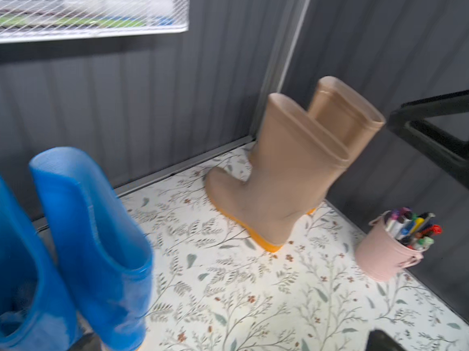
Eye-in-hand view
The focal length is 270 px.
Question: With +z pointing forward from the camera, does the beige boot at (x=303, y=157) have the greater z coordinate compared with the bright blue rubber rain boot at (x=95, y=262)?
Answer: Yes

Question: Using pixel coordinates with the origin at the top-left corner, does the beige boot at (x=303, y=157) have a larger x value than the bright blue rubber rain boot at (x=95, y=262)?
Answer: Yes

Question: If a tool sweeps the beige boot at (x=303, y=157) leftward in the camera image, does the beige boot at (x=303, y=157) get closer to the bright blue rubber rain boot at (x=95, y=262)?
Answer: Yes

